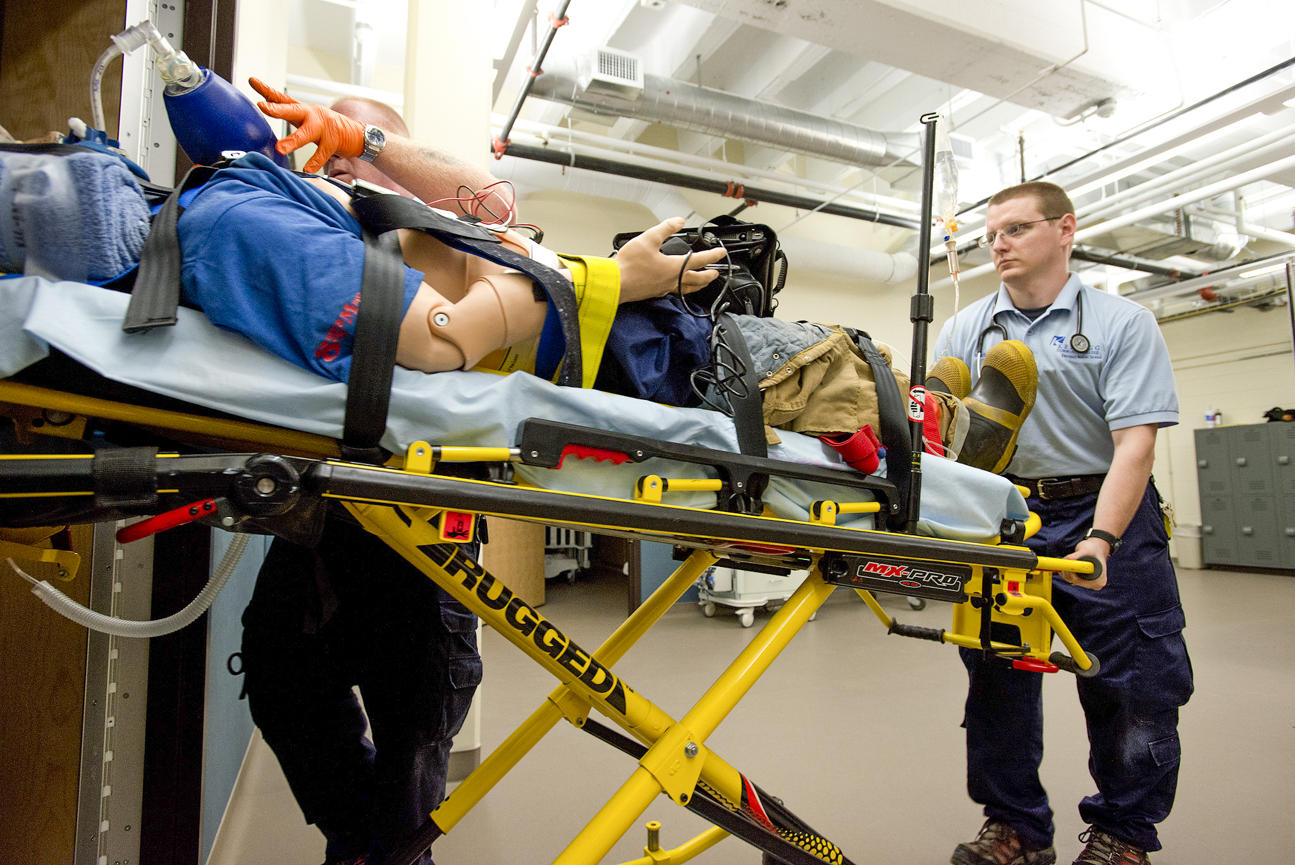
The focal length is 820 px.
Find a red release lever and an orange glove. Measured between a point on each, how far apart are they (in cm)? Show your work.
Red release lever: pixel (166, 520), depth ≈ 95.3 cm
Orange glove: pixel (311, 126), depth ≈ 136.1 cm
Gap in the image plane ≈ 61.1 cm
Depth gap = 136.1 − 95.3 = 40.8 cm
Total distance = √(gap in the image plane² + depth gap²) = √(61.1² + 40.8²) = 73.5 cm
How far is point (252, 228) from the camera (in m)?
1.030
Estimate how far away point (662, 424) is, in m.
1.205
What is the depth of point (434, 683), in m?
1.538
